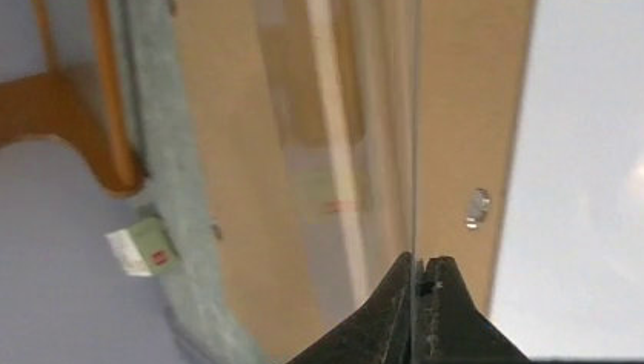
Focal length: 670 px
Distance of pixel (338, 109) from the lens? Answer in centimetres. ~29 centimetres
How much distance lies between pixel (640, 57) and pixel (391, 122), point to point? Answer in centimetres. ~13 centimetres
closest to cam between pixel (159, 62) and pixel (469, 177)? Pixel (469, 177)
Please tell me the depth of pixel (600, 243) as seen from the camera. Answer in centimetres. ~22 centimetres
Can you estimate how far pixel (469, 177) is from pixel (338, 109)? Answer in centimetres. ~6 centimetres
